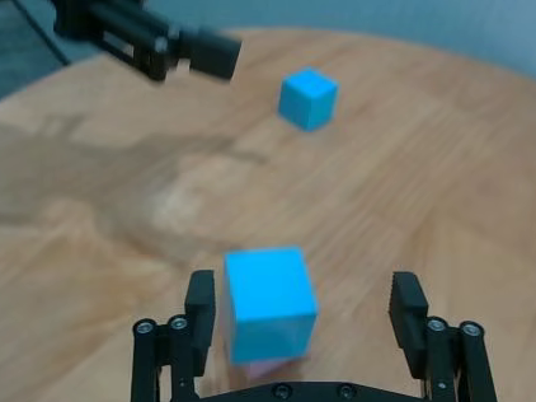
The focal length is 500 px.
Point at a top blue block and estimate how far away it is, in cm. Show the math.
Pixel: (269, 302)
Edge pixels: (267, 248), (274, 362)
Apparent size = sqrt((274 - 267)**2 + (362 - 248)**2) = 114 px
Physical size ~ 4.4 cm
Distance from the camera = focal length * physical size / apparent size = 500 * 4.4 / 114 = 19.3 cm
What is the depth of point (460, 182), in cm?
34.4
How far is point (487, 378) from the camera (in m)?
0.126
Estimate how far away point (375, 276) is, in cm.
27.1
